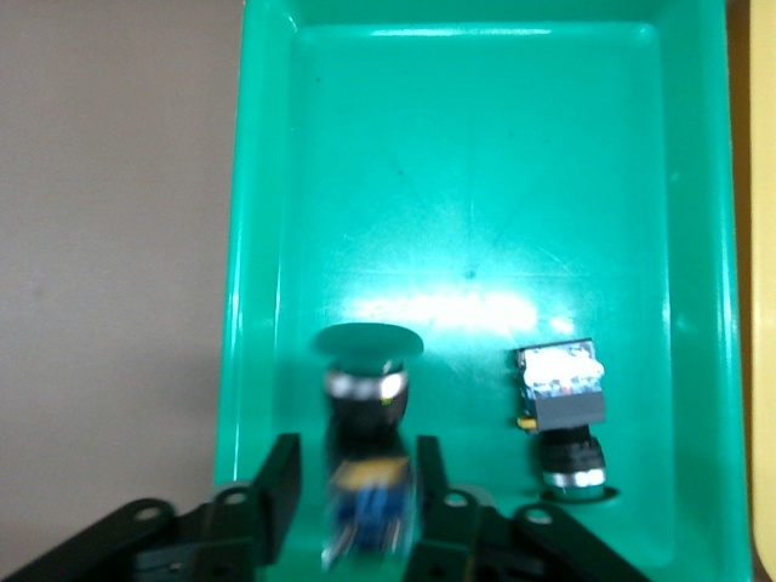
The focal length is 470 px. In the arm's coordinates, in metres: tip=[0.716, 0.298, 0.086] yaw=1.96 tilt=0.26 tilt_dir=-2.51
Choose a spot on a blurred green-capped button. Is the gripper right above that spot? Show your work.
Blurred green-capped button: pixel (367, 400)
Going straight down, the gripper lands at: (360, 463)
Offset right in the picture ≈ 0.003 m
Offset up in the picture ≈ 0.021 m
Picture right, in the arm's axes = (cos(yaw), sin(yaw)) = (cos(1.96), sin(1.96)) = (-0.379, 0.925)
Picture up, in the arm's axes = (-sin(yaw), cos(yaw)) = (-0.925, -0.379)
Move = offset right · picture right + offset up · picture up = 0.003 · (-0.379, 0.925) + 0.021 · (-0.925, -0.379) = (-0.021, -0.005) m
New position = tip + move = (0.716, 0.298) + (-0.021, -0.005) = (0.695, 0.293) m
Distance to move = √((-0.021)² + (-0.005)²) = 0.022 m
Lined up (within 0.02 m)? 0.022 ≥ 0.02, so no
